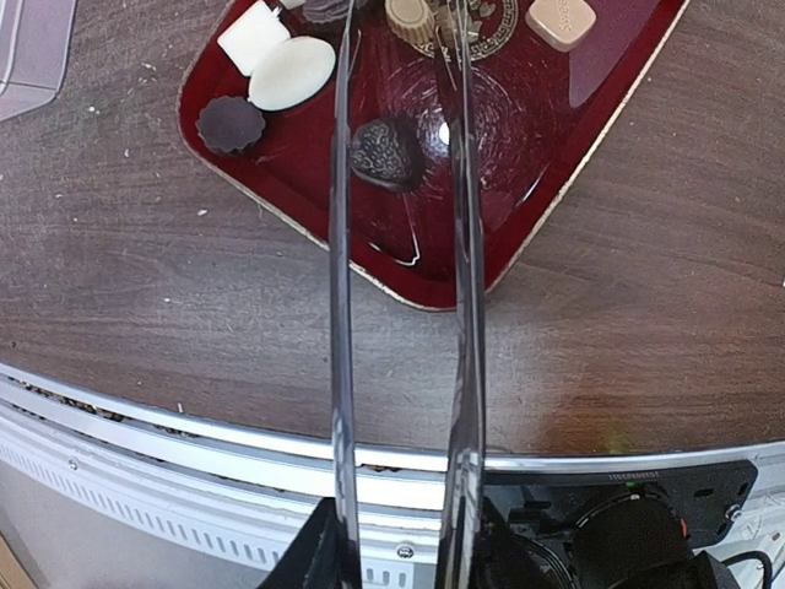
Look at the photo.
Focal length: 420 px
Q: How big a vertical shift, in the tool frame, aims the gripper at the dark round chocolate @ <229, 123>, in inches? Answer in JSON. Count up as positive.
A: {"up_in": 3.5}
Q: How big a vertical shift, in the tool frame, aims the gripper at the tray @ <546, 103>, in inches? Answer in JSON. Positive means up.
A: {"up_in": 3.8}
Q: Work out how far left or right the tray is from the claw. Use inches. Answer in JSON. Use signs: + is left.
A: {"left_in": -2.4}
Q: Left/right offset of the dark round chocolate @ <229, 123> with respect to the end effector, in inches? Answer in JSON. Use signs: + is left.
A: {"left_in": 2.9}
